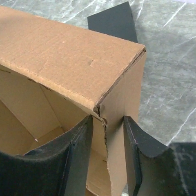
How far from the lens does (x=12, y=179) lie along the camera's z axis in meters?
0.042

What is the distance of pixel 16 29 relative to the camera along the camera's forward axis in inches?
6.20

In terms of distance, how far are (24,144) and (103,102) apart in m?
0.259

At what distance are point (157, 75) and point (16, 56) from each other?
26.6 cm

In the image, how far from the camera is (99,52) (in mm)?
127

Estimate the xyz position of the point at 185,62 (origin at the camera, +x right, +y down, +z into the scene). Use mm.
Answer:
(164, -66, 316)

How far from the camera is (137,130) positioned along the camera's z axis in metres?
0.102

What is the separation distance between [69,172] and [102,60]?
7.5 cm

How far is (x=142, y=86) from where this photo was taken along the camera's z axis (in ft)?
1.120

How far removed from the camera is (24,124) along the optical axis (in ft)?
0.995

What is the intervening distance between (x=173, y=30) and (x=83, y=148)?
326mm

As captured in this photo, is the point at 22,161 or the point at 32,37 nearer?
the point at 22,161

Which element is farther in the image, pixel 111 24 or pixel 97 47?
pixel 111 24

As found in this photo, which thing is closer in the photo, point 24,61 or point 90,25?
point 24,61

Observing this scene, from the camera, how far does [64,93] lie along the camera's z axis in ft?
0.363

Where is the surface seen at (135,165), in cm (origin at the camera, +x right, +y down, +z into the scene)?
(1.5, 2.8, 7.2)

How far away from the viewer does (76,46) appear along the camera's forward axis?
0.134 metres
